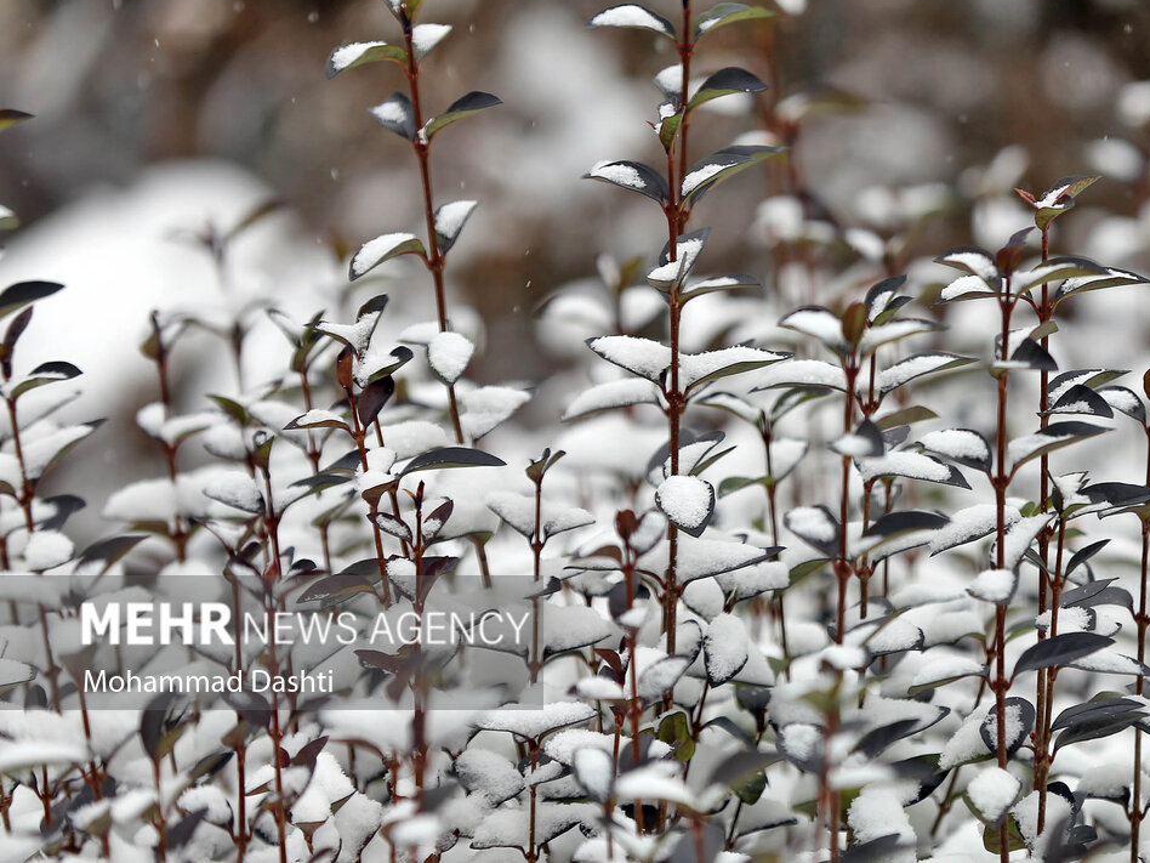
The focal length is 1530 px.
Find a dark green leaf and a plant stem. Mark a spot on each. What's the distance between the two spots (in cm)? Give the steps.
Dark green leaf: at (453, 459), depth ≈ 48.9 cm
Plant stem: at (431, 209), depth ≈ 54.9 cm
Difference in the image plane ≈ 8.8 cm
Depth difference = 54.9 - 48.9 = 6.0 cm
Total distance = √(difference in the image plane² + depth difference²) = √(8.8² + 6.0²) = 10.7 cm
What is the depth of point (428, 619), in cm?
52.6
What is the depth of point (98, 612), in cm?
54.8
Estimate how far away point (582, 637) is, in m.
0.508
